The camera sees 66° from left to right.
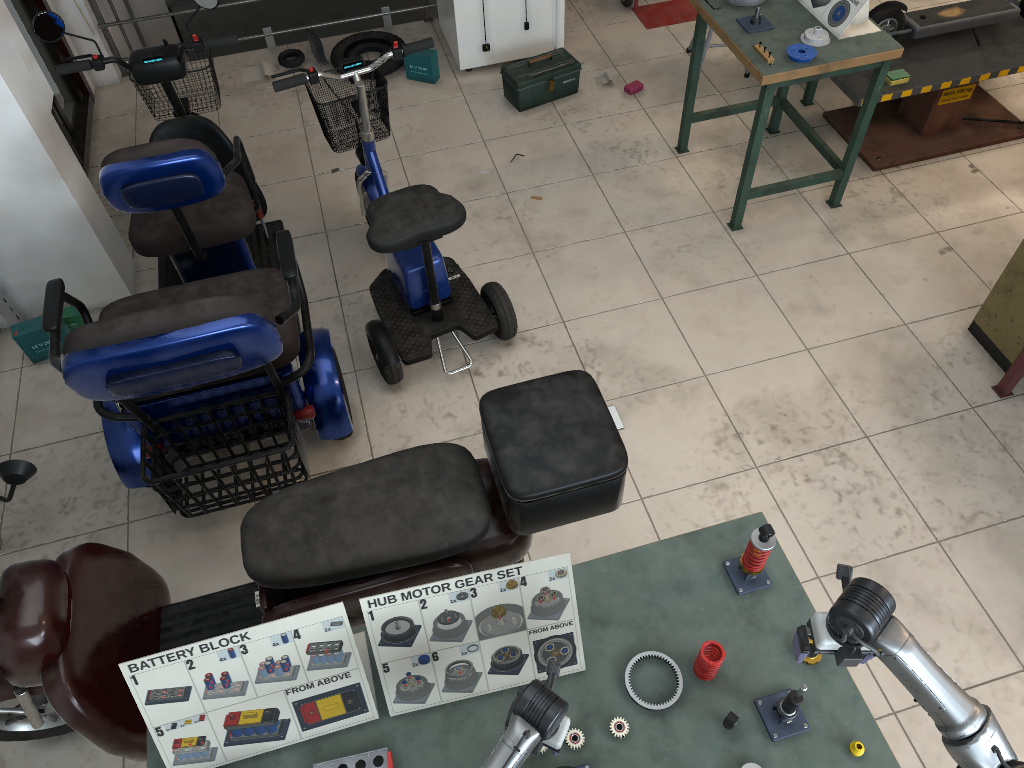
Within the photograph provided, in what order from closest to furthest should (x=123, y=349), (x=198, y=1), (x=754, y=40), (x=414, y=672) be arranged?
(x=414, y=672) → (x=123, y=349) → (x=198, y=1) → (x=754, y=40)

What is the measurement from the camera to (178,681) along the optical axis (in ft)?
4.950

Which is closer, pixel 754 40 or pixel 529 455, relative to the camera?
pixel 529 455

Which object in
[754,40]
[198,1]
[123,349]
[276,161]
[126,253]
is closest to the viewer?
[123,349]

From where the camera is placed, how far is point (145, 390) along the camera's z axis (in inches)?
86.94

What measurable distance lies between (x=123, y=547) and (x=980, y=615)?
2894 mm

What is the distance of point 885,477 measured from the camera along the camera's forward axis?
286.0cm

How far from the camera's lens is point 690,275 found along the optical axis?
352.3cm

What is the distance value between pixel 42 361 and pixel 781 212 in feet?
11.050

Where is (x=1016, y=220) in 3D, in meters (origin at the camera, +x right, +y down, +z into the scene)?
(2.331, -0.756, 3.660)

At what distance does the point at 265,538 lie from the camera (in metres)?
1.927

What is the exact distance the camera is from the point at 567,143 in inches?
163.33

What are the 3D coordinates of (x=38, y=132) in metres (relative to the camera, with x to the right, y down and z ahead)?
(-1.737, -0.922, 2.906)

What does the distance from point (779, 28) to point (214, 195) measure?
233.1cm

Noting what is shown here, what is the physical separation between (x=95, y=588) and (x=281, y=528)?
587 millimetres

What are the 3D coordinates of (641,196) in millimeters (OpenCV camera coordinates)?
(632, -915, 3865)

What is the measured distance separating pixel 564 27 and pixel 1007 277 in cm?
301.9

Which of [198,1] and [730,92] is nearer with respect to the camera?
[198,1]

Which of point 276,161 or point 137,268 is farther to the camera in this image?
point 276,161

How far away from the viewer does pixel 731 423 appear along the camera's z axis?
9.944 feet

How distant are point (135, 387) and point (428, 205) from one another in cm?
113.6

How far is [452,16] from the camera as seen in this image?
4.381 meters

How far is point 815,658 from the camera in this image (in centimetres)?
167.7
